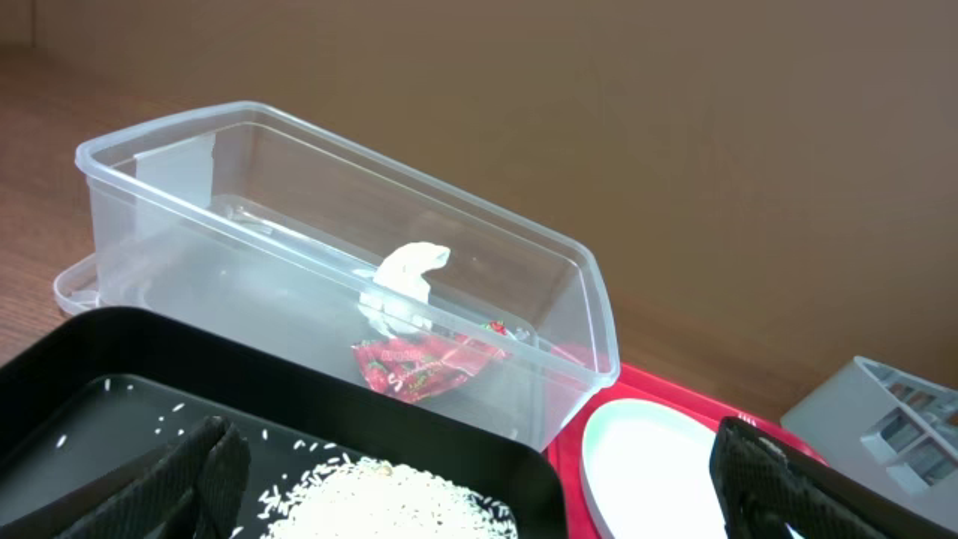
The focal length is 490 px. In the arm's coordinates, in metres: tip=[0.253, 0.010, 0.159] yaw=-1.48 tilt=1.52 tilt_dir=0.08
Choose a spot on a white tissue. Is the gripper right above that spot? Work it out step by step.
White tissue: at (421, 256)
Spot straight below the gripper: below the picture
Gap right in the picture ≈ -0.004 m
Gap up in the picture ≈ 0.271 m
Picture right, in the arm's axes = (cos(yaw), sin(yaw)) = (cos(-1.48), sin(-1.48)) = (0.091, -0.996)
Picture up, in the arm's axes = (-sin(yaw), cos(yaw)) = (0.996, 0.091)
Move = gap right × picture right + gap up × picture up = -0.004 × (0.091, -0.996) + 0.271 × (0.996, 0.091) = (0.270, 0.029) m
Goal = tip + move = (0.253, 0.010) + (0.270, 0.029) = (0.523, 0.039) m
Distance to move = √(0.270² + 0.029²) = 0.272 m
Lined up (within 0.02 m)? 0.272 ≥ 0.02, so no
